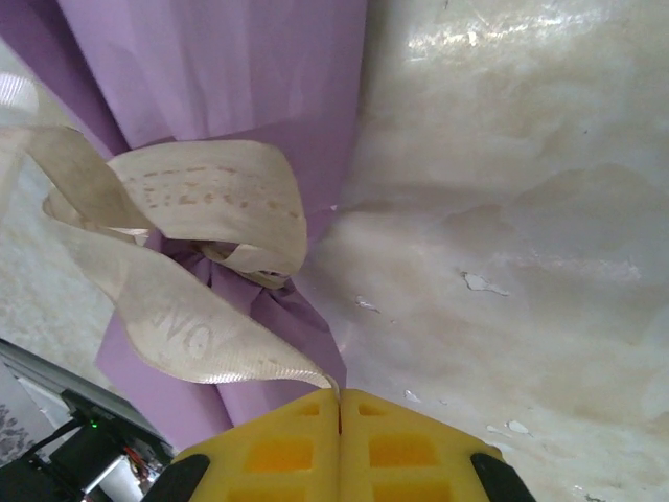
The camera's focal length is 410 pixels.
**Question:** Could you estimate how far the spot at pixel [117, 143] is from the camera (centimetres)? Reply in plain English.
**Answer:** 11.9 centimeters.

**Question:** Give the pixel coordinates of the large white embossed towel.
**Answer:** I'd need a view that shows the large white embossed towel, and this one doesn't.

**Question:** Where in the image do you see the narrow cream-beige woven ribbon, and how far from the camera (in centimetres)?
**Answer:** [200, 192], 9.9 centimeters

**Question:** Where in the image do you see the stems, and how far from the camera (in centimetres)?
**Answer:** I can't spot any stems.

